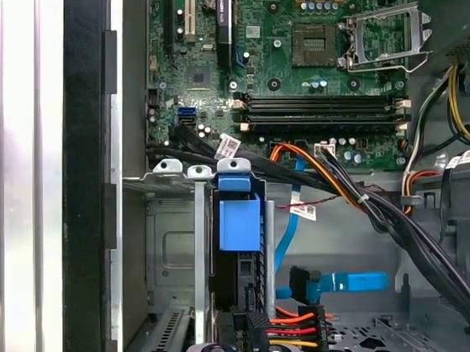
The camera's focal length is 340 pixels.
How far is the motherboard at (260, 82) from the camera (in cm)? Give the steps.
Real span ≈ 24.1 cm
Opposite edges: (149, 82), (405, 82)
Apparent span = 405 - 149 = 256 px
Depth = focal length × real span / apparent span = 340 × 24.1 / 256 = 32.0 cm
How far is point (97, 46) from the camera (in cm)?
15.7
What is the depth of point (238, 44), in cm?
30.4
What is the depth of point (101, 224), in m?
0.157
